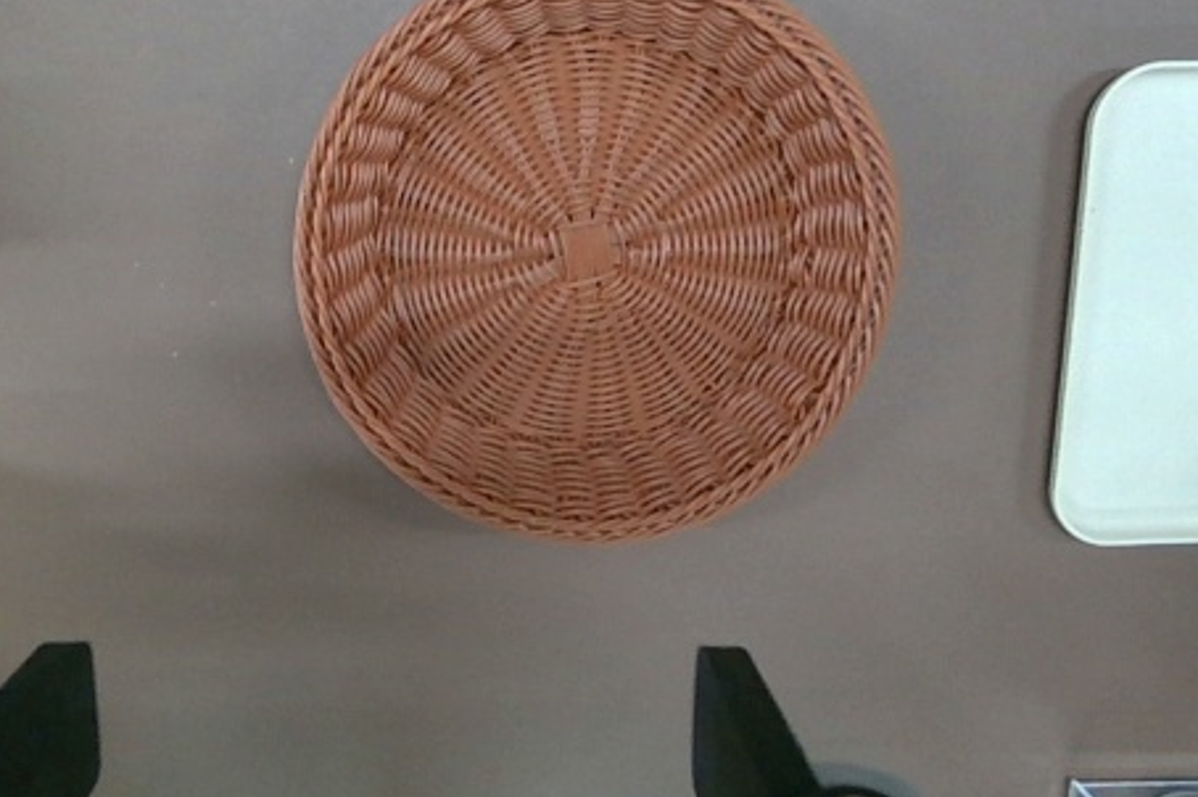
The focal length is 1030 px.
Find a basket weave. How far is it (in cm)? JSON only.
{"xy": [597, 225], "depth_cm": 53.5}
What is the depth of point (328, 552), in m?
0.589
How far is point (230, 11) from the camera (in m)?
0.525
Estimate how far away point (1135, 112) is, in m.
0.532
